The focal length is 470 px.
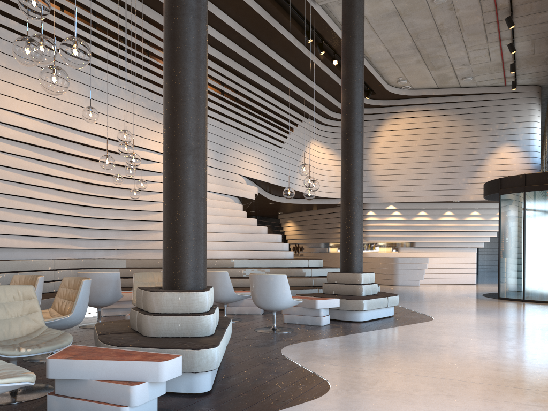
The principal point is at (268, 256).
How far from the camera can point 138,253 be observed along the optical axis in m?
8.87

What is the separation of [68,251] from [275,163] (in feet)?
20.9

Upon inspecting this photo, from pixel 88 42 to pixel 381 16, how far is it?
621cm

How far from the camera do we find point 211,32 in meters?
9.49

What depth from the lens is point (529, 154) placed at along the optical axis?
14.2 m

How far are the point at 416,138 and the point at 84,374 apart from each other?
14.3m

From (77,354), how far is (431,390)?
98.6 inches

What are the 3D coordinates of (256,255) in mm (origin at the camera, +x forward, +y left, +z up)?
(9708, 245, 32)

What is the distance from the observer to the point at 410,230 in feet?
52.4

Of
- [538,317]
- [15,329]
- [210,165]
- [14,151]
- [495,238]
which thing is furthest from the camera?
[495,238]

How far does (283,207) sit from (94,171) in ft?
32.8

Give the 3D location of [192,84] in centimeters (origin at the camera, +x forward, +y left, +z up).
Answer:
(390, 63, 142)

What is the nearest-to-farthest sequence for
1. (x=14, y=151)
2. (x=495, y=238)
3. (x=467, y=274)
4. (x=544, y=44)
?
(x=14, y=151) < (x=544, y=44) < (x=467, y=274) < (x=495, y=238)

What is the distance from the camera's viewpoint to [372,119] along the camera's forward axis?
15368 millimetres

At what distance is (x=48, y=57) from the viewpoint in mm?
2756

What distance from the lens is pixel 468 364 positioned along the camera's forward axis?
4.36 meters

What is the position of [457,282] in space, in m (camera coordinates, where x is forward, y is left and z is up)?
(16.23, -6.49, -0.89)

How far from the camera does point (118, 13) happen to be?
793 cm

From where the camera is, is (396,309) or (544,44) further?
(544,44)

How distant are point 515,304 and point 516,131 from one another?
7.01m

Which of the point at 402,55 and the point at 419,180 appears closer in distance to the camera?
the point at 402,55

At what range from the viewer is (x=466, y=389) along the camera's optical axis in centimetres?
353

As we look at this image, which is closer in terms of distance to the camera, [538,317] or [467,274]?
[538,317]
